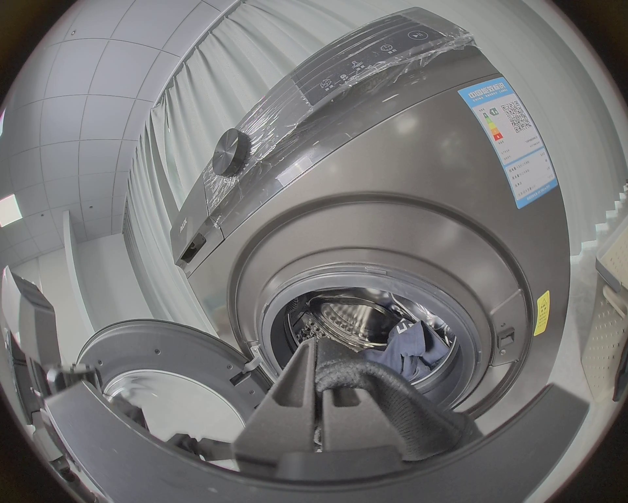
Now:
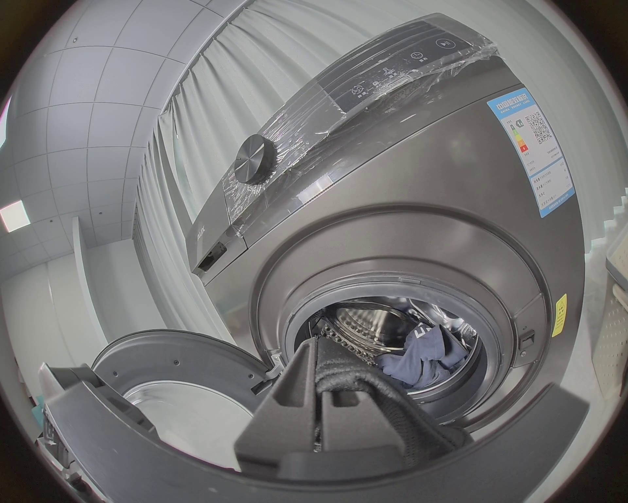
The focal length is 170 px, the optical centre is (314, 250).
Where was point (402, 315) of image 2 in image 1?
[385, 311]
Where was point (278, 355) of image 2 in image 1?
[257, 346]
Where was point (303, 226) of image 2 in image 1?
[273, 216]
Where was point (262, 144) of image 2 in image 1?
[237, 138]
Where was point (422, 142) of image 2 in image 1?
[386, 132]
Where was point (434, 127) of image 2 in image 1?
[399, 117]
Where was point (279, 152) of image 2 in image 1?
[252, 145]
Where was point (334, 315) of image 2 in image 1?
[319, 310]
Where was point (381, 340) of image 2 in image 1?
[365, 335]
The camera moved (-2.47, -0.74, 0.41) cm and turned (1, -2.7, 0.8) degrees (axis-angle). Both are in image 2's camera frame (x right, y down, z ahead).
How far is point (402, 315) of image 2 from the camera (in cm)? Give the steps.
Match in image 1: (385, 311)
Lens distortion: too large to triangulate
Depth ≈ 44.0 cm
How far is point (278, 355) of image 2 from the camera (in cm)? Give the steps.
Match in image 1: (257, 346)
Lens distortion: too large to triangulate
Depth ≈ 28.6 cm
